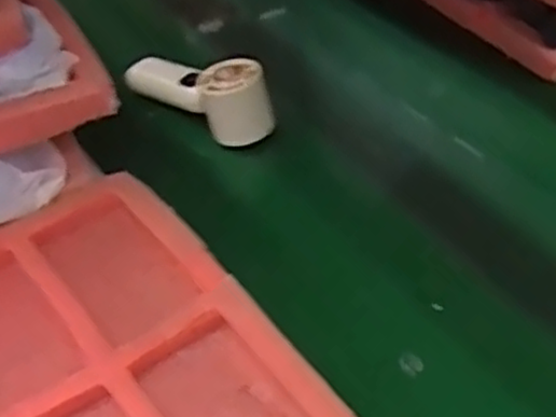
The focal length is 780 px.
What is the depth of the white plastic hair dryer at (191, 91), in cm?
70.0
